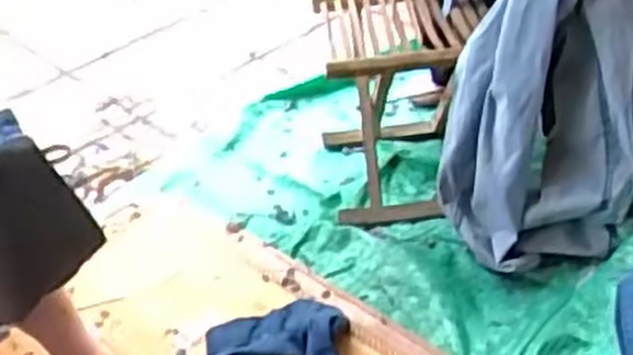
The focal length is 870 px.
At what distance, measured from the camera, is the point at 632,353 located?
73.6 cm

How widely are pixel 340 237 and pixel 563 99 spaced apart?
391 mm

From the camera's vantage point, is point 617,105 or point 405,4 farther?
point 405,4

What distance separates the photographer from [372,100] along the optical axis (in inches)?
52.88

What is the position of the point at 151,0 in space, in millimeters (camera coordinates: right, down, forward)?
(-367, -396, 2039)

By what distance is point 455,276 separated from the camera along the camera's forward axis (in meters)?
1.245

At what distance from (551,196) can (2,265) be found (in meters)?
0.694

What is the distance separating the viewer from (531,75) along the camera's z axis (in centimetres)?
110.5

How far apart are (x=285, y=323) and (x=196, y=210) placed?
12.75 inches

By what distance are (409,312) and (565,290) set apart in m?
0.217

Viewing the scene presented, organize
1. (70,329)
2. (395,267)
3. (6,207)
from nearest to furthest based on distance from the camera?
(6,207) < (70,329) < (395,267)

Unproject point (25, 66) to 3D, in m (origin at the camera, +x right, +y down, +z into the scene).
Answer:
(-0.600, -0.227, 1.885)

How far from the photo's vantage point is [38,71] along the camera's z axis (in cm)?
186.0

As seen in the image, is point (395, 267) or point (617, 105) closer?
point (617, 105)

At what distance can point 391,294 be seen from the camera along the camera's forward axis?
4.051 feet

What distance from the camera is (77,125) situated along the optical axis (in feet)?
5.545

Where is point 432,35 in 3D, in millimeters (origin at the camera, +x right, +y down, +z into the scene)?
(170, -205, 1277)

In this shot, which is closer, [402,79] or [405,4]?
[405,4]

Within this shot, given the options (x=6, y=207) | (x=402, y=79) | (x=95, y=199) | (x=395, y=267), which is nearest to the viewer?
(x=6, y=207)

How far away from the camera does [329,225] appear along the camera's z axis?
1.357 meters

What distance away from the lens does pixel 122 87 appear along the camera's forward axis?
1784mm

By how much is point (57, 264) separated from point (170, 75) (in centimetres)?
84.3

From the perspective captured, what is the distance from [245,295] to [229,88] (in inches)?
22.26
